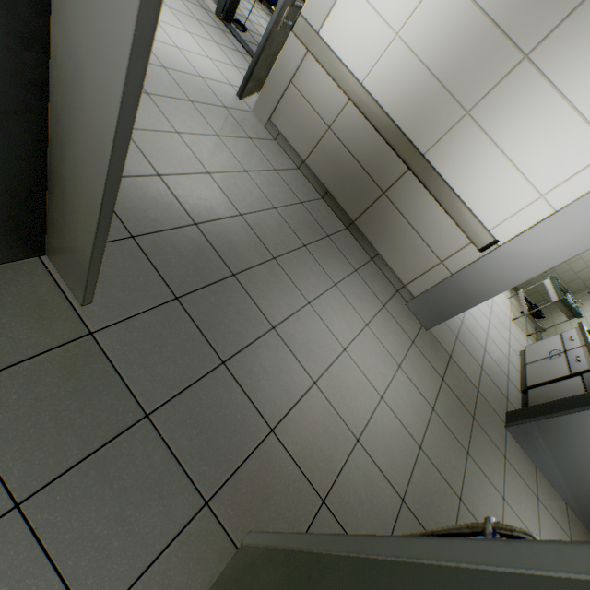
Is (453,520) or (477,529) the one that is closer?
(477,529)

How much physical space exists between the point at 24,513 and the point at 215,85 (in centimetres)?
431

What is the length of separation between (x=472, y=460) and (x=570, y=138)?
2.89m

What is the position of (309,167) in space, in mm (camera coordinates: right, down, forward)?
(182, -1622, 3748)

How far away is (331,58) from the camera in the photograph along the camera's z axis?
123 inches

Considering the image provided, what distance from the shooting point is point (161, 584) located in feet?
3.84

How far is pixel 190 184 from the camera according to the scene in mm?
2479

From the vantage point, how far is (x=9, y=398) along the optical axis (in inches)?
47.1

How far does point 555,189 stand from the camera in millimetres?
2539

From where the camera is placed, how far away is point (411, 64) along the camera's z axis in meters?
2.80

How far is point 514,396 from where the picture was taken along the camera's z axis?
4.02 metres

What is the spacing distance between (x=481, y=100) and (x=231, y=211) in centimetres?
242

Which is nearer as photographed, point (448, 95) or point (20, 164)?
point (20, 164)

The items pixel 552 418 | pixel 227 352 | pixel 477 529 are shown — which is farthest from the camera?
pixel 552 418

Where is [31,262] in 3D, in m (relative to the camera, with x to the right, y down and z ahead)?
(-1.34, -0.17, 1.50)

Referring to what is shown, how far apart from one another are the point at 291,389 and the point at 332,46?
349 cm

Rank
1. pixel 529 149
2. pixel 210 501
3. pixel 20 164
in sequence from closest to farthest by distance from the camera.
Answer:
1. pixel 20 164
2. pixel 210 501
3. pixel 529 149

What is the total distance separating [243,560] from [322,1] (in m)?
4.50

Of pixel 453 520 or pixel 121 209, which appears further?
pixel 453 520

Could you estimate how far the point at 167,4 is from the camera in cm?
414

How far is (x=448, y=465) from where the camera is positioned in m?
2.52

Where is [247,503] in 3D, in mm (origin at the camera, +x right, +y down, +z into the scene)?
(-240, 1057, 1493)

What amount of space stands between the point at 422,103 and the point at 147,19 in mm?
2960
